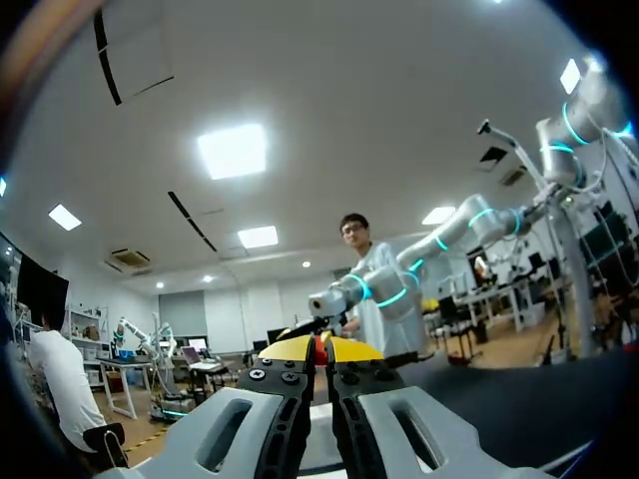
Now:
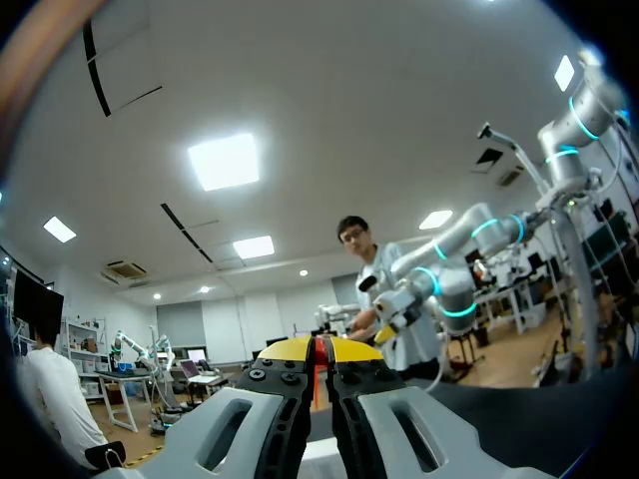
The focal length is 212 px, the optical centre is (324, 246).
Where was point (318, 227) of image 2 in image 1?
[321, 218]
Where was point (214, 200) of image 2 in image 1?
[220, 189]
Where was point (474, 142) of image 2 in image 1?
[478, 140]
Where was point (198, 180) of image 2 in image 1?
[206, 168]
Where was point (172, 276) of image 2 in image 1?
[175, 265]
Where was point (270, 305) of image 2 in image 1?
[271, 296]
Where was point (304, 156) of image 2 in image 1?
[310, 148]
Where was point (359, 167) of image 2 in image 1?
[364, 160]
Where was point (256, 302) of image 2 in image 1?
[258, 293]
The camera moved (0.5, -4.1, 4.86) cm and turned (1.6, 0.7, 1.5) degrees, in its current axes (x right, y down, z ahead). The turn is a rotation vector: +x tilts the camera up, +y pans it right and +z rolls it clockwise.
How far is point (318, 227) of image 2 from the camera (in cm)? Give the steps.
Match in image 1: (321, 218)
Lens distortion: small
Corrected for the turn = (321, 218) rotated by (-1.6, -0.7, -1.5) degrees = (318, 224)
Shift in y = 224 − 227 = -3 px, too small to triangulate
Depth by eye ≈ 328.0 cm
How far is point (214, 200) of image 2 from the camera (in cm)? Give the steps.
Match in image 1: (220, 189)
Lens distortion: too large to triangulate
Depth by eye ≈ 210.3 cm
